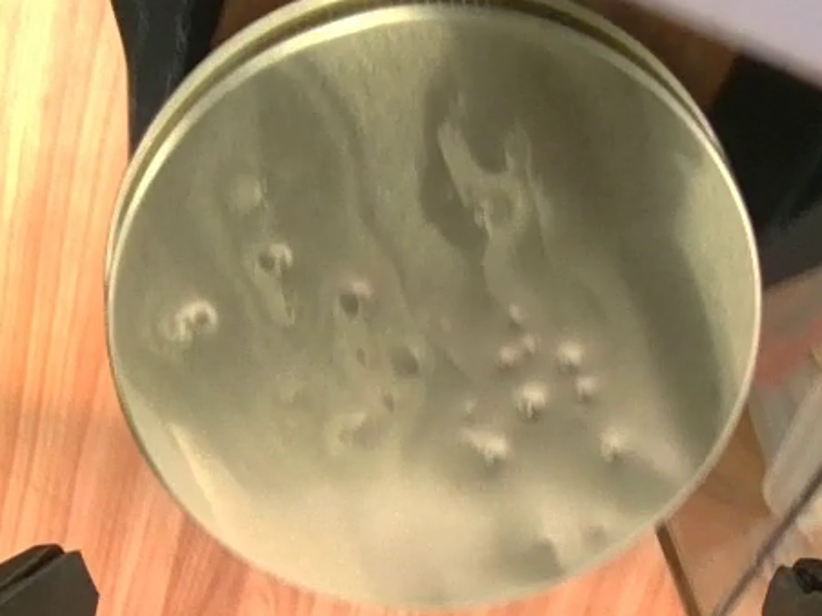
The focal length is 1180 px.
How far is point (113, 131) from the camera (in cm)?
19.9
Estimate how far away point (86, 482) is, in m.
0.23
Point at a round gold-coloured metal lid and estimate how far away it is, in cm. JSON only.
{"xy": [431, 266], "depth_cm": 14.3}
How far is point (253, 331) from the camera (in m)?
0.14
